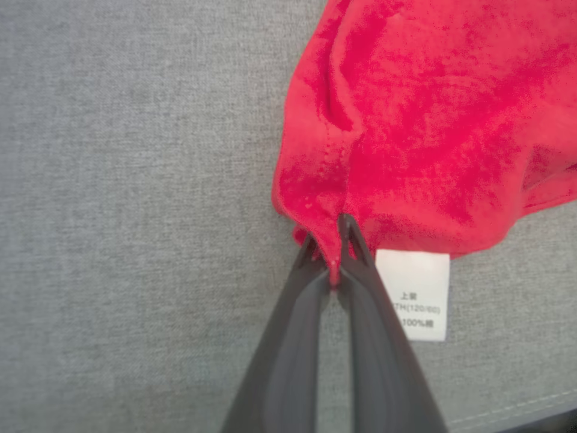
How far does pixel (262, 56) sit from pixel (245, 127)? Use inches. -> 1.4 inches.
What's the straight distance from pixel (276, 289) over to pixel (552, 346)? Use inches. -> 4.9 inches.
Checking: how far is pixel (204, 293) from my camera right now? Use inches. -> 4.4 inches.
